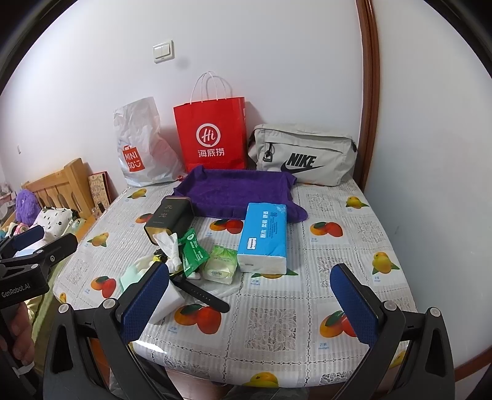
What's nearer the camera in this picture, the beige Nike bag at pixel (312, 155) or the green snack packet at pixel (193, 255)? The green snack packet.
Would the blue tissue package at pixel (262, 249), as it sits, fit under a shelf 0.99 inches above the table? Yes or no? No.
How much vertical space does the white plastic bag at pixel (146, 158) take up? 12.2 inches.
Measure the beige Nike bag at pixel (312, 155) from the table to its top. 6.7 inches.
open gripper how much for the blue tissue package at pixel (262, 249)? 3.4 inches.
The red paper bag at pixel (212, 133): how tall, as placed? 10.5 inches.
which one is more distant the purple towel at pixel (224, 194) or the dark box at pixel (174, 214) The purple towel.
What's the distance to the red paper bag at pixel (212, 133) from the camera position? 23.6 inches.
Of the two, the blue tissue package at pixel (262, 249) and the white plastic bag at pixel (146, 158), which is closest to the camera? The blue tissue package.
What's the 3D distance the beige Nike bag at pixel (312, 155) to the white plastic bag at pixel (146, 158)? 22.0 inches.
